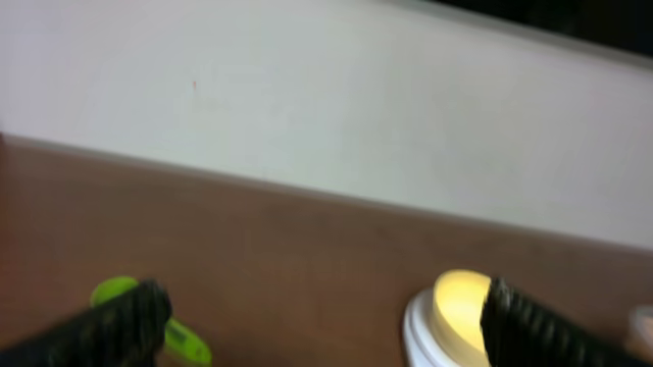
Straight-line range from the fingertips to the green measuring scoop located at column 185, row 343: 0.30 m.
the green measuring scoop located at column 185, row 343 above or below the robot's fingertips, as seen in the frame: Below.
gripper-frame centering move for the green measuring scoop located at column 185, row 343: Left by 0.14 m / down by 0.22 m.
